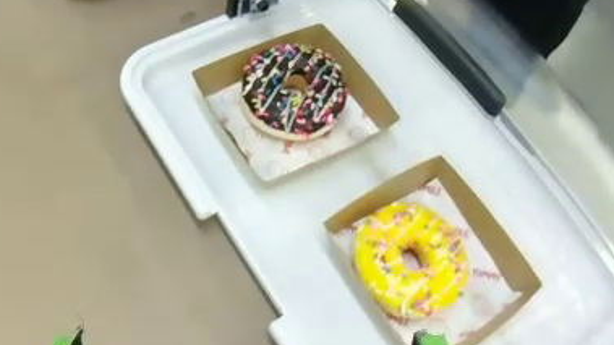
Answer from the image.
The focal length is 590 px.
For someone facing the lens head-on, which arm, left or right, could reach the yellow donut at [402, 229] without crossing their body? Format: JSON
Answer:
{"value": "left"}
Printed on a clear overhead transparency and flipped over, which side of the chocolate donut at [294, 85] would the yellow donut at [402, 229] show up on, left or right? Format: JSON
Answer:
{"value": "left"}
